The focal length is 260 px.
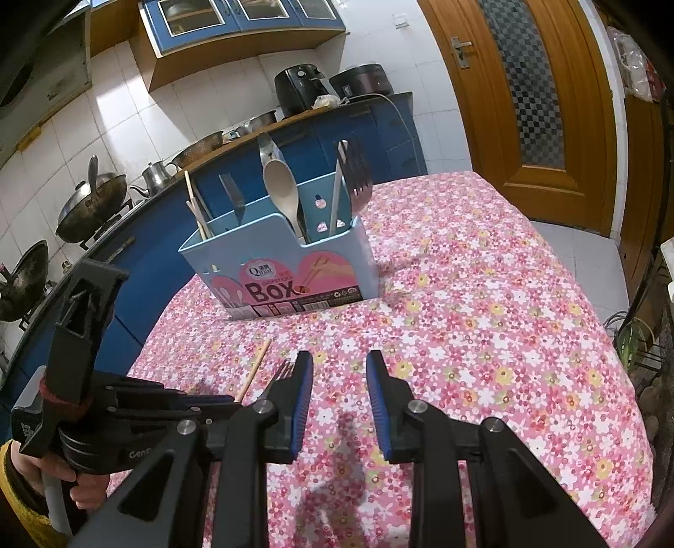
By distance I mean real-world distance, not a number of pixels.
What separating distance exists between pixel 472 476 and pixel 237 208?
283mm

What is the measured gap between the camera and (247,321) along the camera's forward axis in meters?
0.29

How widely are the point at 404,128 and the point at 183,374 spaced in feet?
4.64

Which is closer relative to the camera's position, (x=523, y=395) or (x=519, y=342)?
(x=523, y=395)

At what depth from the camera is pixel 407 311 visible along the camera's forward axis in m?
0.21

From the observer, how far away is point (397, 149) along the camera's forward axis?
114.2 centimetres

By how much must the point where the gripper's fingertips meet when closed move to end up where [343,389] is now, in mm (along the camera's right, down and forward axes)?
(3, 32, 47)

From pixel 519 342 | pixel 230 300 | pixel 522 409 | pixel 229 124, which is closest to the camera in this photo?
pixel 522 409

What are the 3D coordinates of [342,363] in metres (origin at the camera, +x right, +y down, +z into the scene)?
(0.004, 0.054, 0.195)

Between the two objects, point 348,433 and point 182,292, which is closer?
point 348,433

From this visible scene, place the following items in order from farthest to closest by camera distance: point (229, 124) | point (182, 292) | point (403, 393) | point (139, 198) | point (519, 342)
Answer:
point (229, 124) > point (139, 198) > point (182, 292) > point (519, 342) > point (403, 393)

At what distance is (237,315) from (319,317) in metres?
0.12

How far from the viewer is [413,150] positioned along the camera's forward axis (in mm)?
1244

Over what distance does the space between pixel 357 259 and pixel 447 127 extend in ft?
4.59

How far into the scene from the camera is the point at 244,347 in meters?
0.25

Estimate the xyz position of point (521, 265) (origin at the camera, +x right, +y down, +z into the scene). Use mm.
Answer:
(174, -27, 199)

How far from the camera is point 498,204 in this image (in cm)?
29.2

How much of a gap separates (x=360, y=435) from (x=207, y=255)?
0.21 meters

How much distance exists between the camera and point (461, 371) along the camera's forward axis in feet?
0.50

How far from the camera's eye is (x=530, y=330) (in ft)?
0.49

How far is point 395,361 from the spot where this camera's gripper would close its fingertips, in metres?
0.07

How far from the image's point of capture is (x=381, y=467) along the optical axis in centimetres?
12.4

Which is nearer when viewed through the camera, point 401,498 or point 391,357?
point 401,498

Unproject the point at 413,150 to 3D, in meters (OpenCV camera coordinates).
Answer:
(0.417, -0.793, 1.238)

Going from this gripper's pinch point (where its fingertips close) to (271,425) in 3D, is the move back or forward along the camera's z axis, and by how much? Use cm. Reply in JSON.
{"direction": "back", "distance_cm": 5.6}

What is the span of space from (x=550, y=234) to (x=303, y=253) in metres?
1.44

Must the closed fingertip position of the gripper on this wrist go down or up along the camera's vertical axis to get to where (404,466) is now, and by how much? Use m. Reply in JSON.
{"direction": "down", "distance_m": 0.062}
